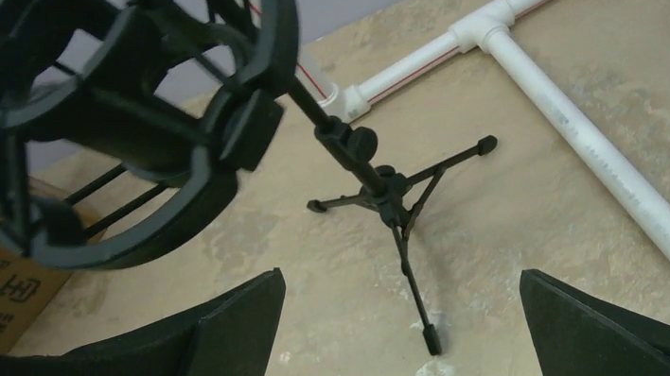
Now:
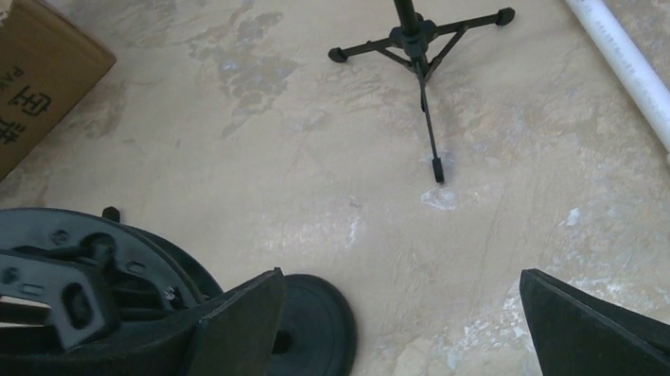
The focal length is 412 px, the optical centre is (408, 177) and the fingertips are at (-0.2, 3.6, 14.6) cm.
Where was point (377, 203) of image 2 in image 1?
out of view
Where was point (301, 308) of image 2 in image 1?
out of view
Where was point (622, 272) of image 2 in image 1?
out of view
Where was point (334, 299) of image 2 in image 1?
out of view
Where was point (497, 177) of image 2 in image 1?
[501, 342]
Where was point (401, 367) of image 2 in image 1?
out of view
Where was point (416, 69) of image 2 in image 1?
[392, 229]
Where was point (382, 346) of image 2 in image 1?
out of view
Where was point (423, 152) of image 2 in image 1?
[414, 315]
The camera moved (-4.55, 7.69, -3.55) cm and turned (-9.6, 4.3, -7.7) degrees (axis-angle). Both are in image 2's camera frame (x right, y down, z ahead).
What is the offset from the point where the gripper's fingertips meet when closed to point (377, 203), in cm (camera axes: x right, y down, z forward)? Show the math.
Match in image 1: out of view, so can't triangulate
Depth ≈ 37.5 cm
Right of the camera = (x − centre x) × depth ÷ focal length = (377 − 408) × 37.5 ÷ 412 = -2.8 cm
Down from the camera = (y − centre y) × depth ÷ focal length = (203 − 177) × 37.5 ÷ 412 = 2.4 cm
From the fingertips = (right, down, depth) − fingertips = (-2.8, 2.4, 37.5) − (-0.2, 3.6, 14.6) = (-2.6, -1.2, 22.9) cm
Between the fingers? no
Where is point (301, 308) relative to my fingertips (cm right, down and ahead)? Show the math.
Match in image 1: out of view, so can't triangulate
Depth ≈ 33.7 cm
Right of the camera = (x − centre x) × depth ÷ focal length = (301 − 408) × 33.7 ÷ 412 = -8.8 cm
Down from the camera = (y − centre y) × depth ÷ focal length = (308 − 177) × 33.7 ÷ 412 = 10.7 cm
From the fingertips = (right, down, depth) − fingertips = (-8.8, 10.7, 33.7) − (-0.2, 3.6, 14.6) = (-8.6, 7.1, 19.1) cm
Between the fingers? no
